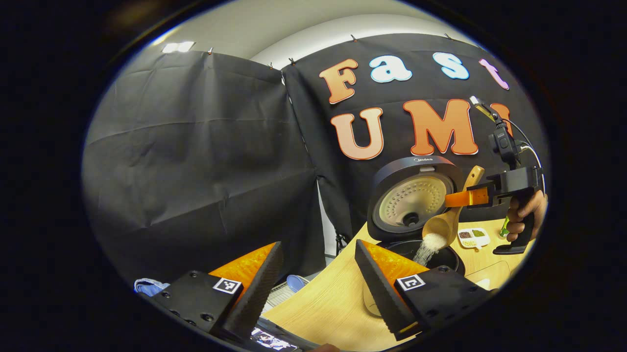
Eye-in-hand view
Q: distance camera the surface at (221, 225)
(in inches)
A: It's roughly 20.1 inches from the lens.
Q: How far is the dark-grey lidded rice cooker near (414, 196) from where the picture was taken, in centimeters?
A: Estimated at 29.3 centimeters.
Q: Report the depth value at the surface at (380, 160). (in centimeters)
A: The surface at (380, 160) sits about 78.9 centimeters away.
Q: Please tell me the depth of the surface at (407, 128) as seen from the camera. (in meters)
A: It's 0.633 meters away.
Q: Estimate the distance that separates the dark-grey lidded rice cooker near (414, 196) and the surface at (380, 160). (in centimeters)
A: It's about 53.8 centimeters.
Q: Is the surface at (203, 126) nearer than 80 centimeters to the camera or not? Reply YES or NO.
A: YES
